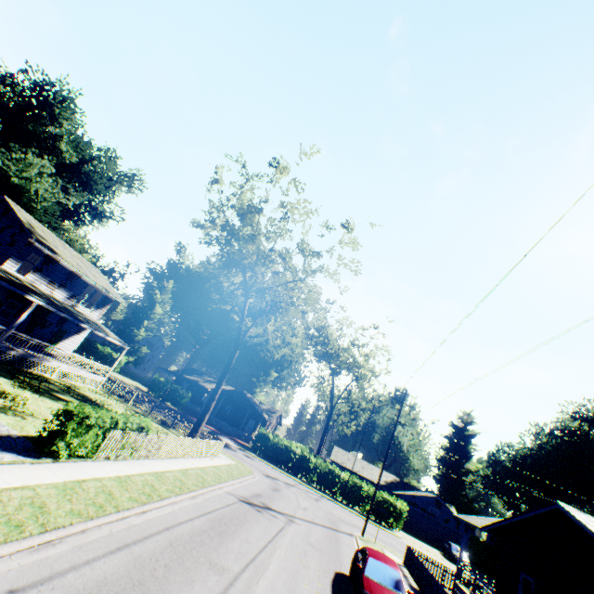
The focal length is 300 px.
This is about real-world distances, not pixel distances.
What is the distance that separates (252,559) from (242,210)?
21250 mm

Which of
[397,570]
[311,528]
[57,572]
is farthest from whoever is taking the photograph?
[311,528]

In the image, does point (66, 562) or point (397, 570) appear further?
point (397, 570)

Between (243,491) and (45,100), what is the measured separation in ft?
165

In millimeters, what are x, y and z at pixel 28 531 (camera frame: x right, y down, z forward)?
(-5909, 5154, 6531)

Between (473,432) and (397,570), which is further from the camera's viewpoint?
(473,432)

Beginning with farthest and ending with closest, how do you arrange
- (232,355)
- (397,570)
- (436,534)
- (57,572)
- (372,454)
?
(372,454), (436,534), (232,355), (397,570), (57,572)

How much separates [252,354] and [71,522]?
209ft

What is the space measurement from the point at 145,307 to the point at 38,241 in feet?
116

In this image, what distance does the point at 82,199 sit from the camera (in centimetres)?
3812

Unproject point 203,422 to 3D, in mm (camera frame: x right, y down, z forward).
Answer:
(-7346, 9904, 23391)

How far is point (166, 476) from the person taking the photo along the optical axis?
1409 cm

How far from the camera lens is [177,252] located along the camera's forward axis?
77.0 metres

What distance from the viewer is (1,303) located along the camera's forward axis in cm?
2236

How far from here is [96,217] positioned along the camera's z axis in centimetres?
4125

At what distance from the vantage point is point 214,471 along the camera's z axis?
761 inches

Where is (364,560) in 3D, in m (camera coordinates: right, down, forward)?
(2.78, 10.86, 12.26)

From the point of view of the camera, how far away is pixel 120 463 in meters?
12.8

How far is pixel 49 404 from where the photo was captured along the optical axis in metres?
16.2

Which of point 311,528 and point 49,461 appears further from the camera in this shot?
point 311,528

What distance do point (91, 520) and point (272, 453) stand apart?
3470 centimetres

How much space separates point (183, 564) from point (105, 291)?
1117 inches

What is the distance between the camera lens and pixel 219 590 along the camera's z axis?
803 centimetres
